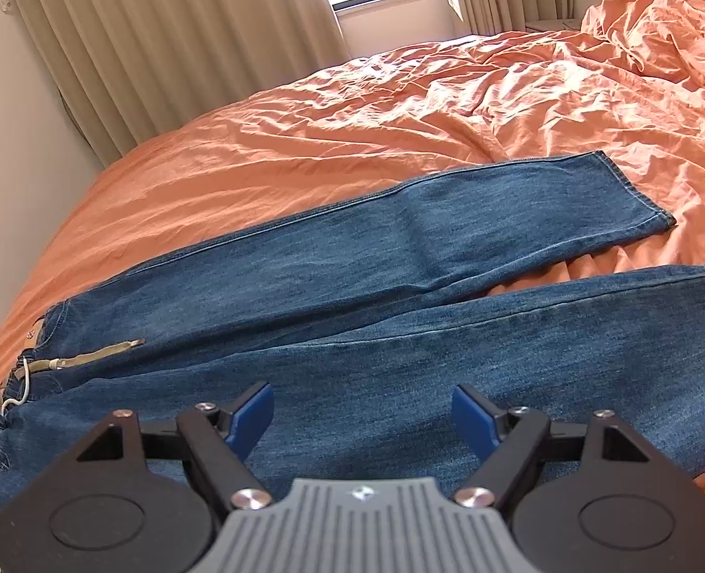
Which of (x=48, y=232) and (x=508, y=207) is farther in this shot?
(x=48, y=232)

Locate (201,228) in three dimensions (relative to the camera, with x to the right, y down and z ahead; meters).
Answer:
(-0.234, -0.091, 0.561)

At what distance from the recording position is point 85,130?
1.565 meters

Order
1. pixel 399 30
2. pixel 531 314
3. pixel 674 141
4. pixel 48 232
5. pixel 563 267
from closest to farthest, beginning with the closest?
pixel 531 314 → pixel 563 267 → pixel 674 141 → pixel 48 232 → pixel 399 30

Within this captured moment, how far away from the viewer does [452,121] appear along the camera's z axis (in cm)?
54.0

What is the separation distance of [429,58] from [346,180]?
56.9 centimetres

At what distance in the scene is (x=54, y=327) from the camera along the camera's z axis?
49.1 cm

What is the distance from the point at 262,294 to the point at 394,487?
0.372m

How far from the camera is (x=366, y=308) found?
35.0 centimetres

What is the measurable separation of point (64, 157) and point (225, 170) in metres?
1.534

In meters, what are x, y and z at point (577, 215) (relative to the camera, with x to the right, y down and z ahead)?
(0.234, -0.076, 0.348)

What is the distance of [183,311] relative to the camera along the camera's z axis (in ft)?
1.431

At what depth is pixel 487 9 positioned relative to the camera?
137.8 cm

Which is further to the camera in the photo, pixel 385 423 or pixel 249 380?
pixel 249 380

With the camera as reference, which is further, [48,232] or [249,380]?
[48,232]

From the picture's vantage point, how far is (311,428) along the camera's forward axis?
0.899 ft

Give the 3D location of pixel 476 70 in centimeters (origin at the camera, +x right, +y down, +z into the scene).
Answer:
(27.7, -49.1, 73.9)

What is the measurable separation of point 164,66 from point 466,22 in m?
1.431

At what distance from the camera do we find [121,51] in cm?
134.4

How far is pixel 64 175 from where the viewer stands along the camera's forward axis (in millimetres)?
1442

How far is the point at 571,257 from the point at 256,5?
1698 millimetres

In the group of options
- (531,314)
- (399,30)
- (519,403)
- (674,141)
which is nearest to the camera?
(519,403)

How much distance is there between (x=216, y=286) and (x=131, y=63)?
1711mm
